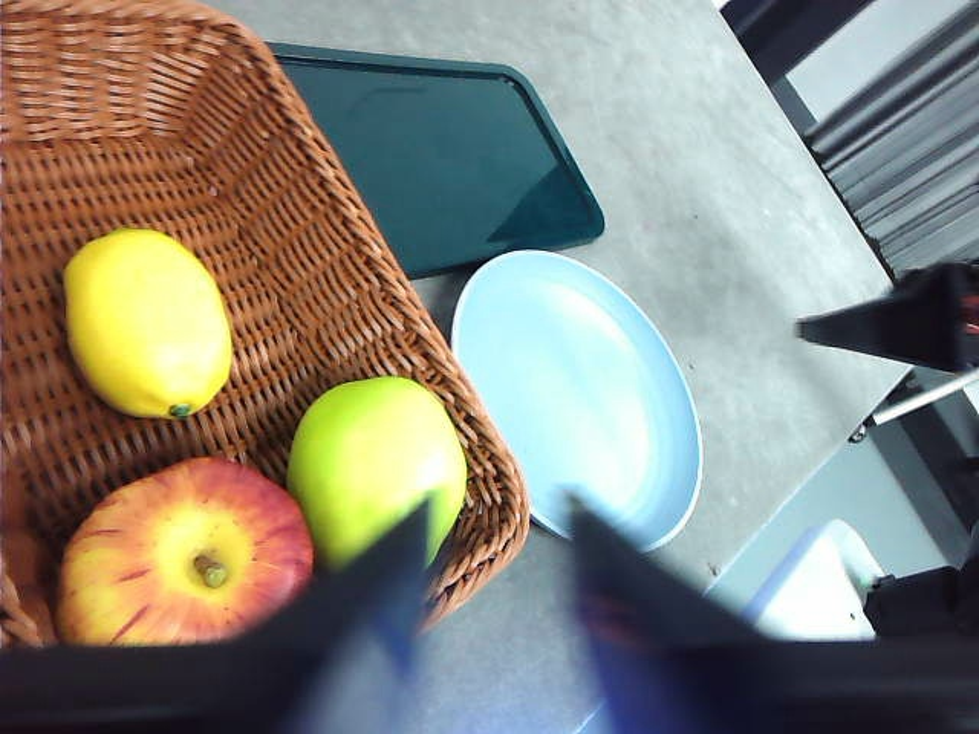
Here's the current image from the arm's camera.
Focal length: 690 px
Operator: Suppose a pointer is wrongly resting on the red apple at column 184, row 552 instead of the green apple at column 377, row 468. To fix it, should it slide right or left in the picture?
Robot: Right
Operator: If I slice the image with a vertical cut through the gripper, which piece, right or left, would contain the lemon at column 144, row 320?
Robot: Left
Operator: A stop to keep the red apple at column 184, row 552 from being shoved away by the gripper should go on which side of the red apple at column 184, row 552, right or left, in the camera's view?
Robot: Left
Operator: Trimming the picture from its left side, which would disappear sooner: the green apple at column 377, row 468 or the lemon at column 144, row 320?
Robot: The lemon
